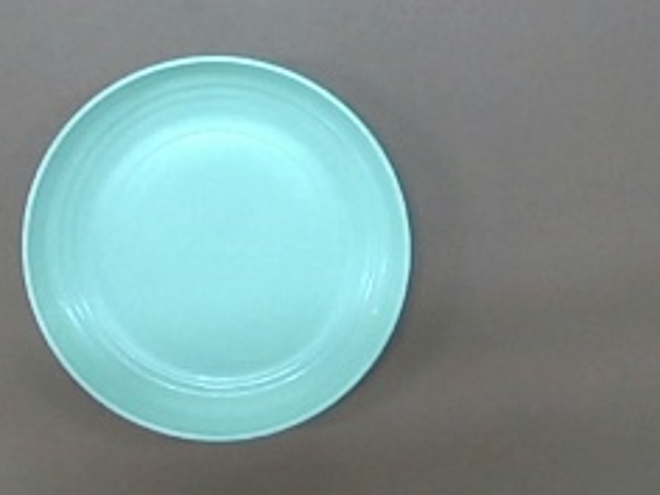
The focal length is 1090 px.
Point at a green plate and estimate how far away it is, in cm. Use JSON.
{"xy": [219, 219], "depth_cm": 57.0}
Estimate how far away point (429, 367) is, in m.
0.579
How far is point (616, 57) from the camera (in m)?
0.561
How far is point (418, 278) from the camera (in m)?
0.575
